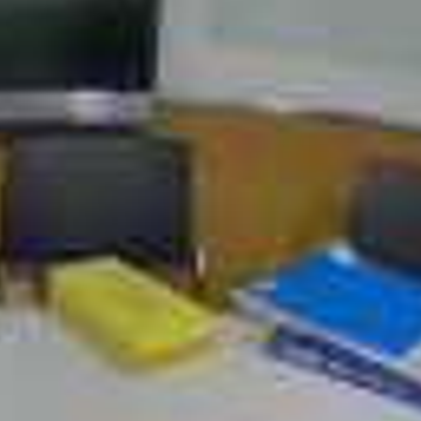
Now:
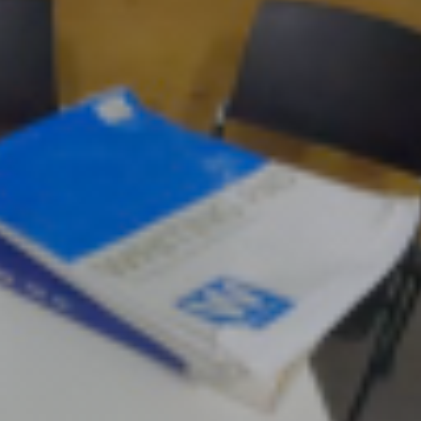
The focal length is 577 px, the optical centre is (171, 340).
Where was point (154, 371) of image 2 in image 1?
out of view
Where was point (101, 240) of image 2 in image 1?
[402, 345]
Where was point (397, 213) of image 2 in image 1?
out of view
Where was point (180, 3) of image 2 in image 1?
[285, 159]
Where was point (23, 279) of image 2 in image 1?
[359, 370]
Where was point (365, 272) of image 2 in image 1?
out of view
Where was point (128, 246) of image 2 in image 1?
out of view
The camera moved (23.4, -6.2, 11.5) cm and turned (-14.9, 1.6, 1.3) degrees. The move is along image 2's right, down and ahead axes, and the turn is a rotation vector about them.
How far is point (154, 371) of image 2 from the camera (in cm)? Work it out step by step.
Same point in image 1: out of view, so can't triangulate
Depth ≈ 31.4 cm
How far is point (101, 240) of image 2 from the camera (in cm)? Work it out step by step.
Same point in image 1: (402, 345)
Lens distortion: too large to triangulate
Depth ≈ 35.8 cm
